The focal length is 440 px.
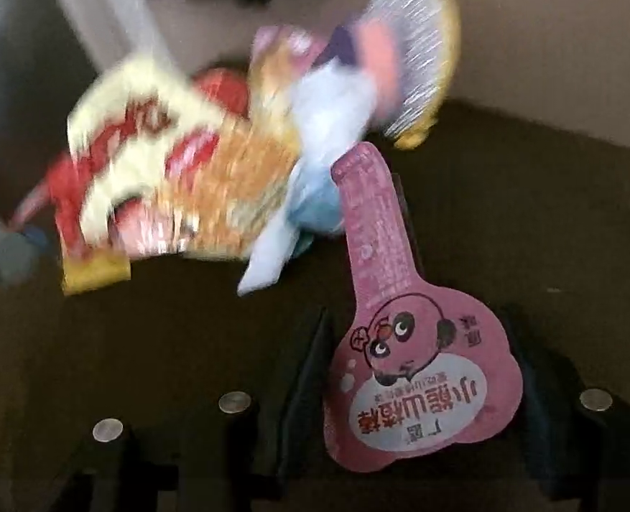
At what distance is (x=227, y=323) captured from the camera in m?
0.236

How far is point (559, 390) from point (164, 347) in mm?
217

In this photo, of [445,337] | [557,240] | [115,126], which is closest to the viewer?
[445,337]

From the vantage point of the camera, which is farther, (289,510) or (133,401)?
(133,401)

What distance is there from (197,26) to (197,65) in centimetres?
12.6

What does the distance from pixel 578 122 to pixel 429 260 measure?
127 mm

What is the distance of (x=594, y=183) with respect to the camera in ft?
0.634

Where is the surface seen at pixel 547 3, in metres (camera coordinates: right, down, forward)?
(0.116, -0.132, 0.180)

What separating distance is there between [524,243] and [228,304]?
0.524 ft

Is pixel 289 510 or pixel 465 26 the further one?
pixel 465 26

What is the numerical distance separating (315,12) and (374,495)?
0.363m

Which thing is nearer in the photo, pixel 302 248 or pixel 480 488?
pixel 480 488

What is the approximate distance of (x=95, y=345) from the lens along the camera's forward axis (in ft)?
0.886

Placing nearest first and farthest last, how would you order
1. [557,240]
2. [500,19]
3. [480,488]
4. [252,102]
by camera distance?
[480,488] → [557,240] → [500,19] → [252,102]

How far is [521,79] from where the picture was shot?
0.759ft

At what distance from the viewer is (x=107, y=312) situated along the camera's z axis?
287mm

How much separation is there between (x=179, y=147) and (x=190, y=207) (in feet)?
0.132

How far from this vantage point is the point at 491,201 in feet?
0.707

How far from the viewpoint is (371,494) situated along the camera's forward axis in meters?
0.153

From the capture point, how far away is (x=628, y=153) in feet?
0.637

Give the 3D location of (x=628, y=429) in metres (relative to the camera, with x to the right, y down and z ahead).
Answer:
(0.053, 0.034, 0.060)

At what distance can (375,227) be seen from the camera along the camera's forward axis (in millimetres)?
126

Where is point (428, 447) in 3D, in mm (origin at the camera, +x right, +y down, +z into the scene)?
(23, 43, 89)
